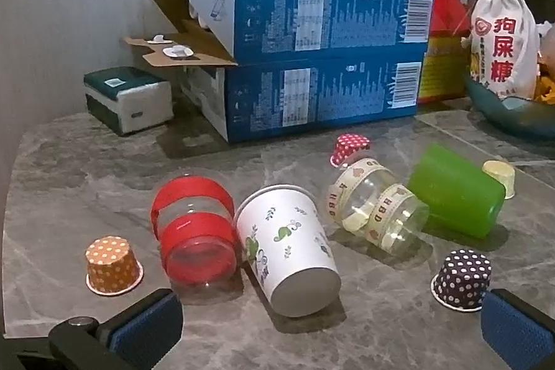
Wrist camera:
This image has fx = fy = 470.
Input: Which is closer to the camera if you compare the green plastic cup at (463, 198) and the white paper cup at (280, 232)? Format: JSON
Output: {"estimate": "white paper cup"}
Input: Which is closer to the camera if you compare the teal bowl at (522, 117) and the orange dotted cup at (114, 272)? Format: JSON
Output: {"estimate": "orange dotted cup"}
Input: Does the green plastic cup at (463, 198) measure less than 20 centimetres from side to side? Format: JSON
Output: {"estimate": true}
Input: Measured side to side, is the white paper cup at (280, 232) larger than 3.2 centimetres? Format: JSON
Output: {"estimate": true}
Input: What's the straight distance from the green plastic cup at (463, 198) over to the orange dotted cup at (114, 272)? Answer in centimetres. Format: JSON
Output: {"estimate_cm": 30.0}
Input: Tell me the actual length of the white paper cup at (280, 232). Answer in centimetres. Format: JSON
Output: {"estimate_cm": 9.9}
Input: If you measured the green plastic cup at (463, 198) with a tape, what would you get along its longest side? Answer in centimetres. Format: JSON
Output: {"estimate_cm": 8.8}
